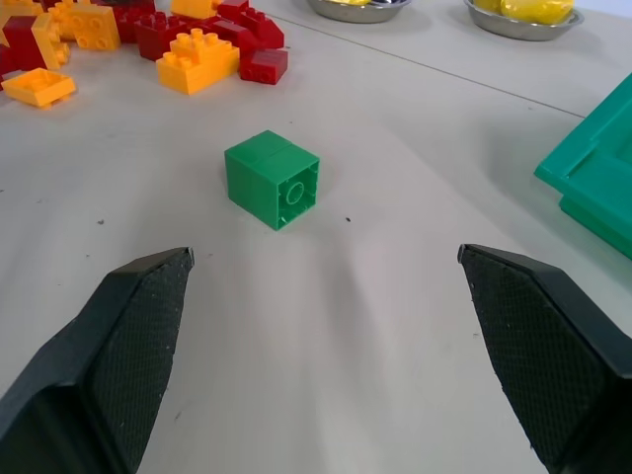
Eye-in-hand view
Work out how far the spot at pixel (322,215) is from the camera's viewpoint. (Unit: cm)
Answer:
21.0
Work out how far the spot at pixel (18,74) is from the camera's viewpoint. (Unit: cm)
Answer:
29.4
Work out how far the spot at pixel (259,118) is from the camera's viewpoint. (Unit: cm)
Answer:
28.0
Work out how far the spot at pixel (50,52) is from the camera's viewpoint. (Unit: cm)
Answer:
29.7
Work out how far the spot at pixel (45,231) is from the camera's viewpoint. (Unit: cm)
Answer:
18.9
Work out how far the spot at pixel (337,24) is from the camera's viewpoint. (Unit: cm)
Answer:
44.4
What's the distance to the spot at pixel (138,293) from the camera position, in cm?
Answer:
7.1
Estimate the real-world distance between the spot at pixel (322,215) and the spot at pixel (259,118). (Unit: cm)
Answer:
11.1
